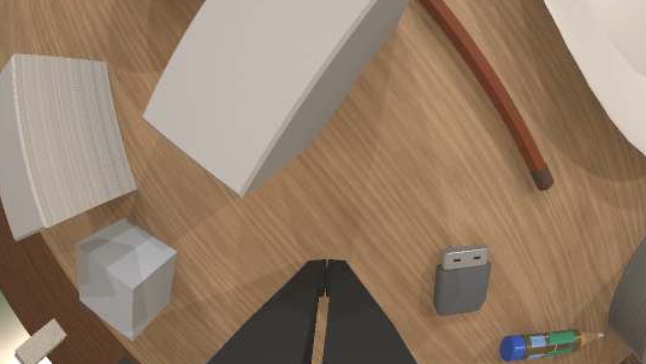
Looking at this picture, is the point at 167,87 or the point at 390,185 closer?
the point at 167,87

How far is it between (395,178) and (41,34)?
0.271 m

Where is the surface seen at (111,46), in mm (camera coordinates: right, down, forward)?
(-124, -76, 127)

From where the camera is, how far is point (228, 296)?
0.503ft

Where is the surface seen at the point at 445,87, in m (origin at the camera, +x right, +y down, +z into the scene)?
(0.053, -0.041, 0.115)

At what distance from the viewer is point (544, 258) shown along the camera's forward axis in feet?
0.416

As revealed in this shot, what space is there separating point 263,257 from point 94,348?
2.755 meters

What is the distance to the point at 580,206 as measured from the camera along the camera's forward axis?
118mm

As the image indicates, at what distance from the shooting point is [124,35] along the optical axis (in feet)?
0.410

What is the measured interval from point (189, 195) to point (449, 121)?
0.426 feet

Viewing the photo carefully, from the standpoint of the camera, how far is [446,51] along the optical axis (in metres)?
0.111

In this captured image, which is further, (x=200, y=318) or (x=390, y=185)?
(x=200, y=318)

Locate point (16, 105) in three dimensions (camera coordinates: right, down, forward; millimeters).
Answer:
(-128, -29, 71)

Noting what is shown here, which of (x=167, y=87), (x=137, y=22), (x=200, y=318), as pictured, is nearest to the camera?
(x=167, y=87)

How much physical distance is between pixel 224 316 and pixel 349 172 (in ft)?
0.374

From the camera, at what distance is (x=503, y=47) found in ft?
0.349

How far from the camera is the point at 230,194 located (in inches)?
5.42

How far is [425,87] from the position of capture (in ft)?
0.380

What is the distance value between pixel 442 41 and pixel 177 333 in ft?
0.759

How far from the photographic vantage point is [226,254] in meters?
0.146

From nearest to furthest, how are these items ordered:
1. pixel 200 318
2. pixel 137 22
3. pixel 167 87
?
1. pixel 167 87
2. pixel 137 22
3. pixel 200 318

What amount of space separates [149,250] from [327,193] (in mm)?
102
